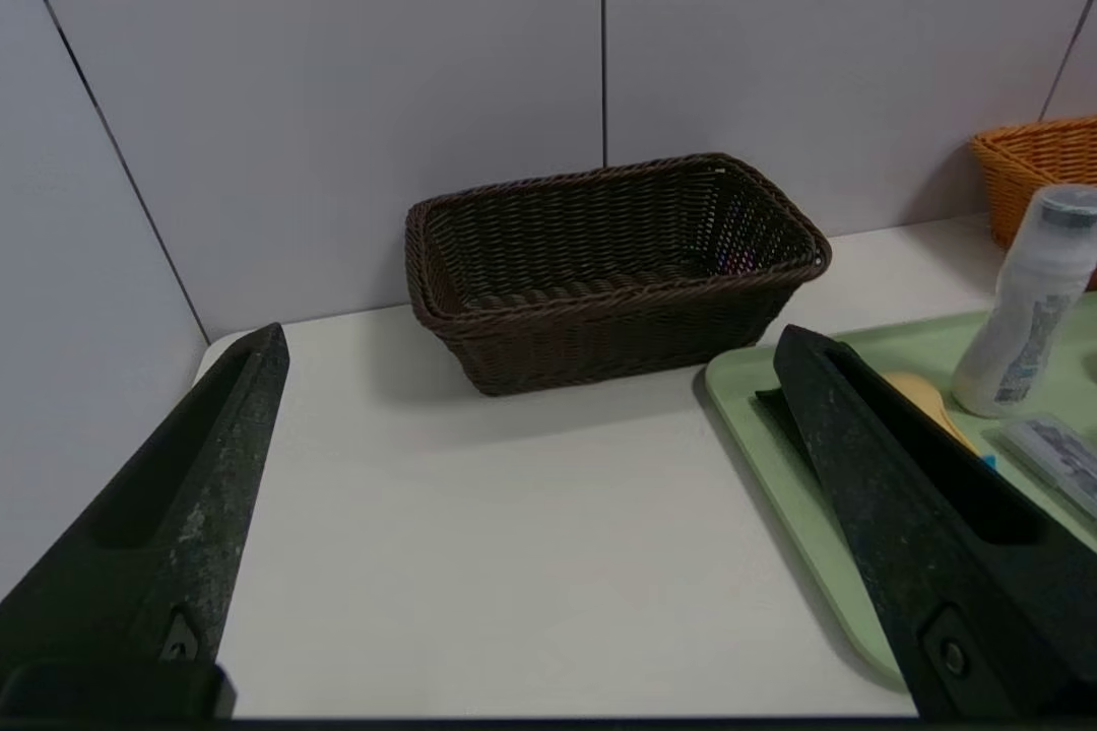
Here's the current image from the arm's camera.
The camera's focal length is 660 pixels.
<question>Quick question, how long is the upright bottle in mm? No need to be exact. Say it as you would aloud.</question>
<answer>One hundred forty-eight millimetres</answer>
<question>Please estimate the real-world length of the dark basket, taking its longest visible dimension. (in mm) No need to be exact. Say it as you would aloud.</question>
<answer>Two hundred eighty-six millimetres</answer>
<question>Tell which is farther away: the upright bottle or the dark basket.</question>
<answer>The dark basket</answer>
